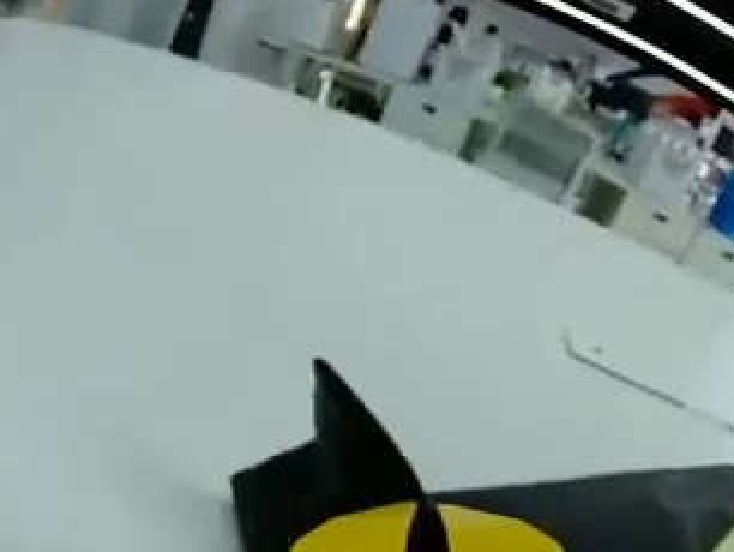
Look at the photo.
### Tell me the distance from the viewpoint to the point at x=382, y=481. Give it in inches. Digits only.
5

### Nearer to camera: the point at x=586, y=502, or the point at x=658, y=80?
point at x=586, y=502

### Could you work out the distance between the point at x=382, y=481 and the point at x=29, y=392 (inches)? Digits only.
7

### Could you check which is nearer to the camera, the point at x=406, y=198 or the point at x=29, y=392?
point at x=29, y=392

### Tell me the distance between the camera and the point at x=118, y=274. Give it in inches. Digits only.
12

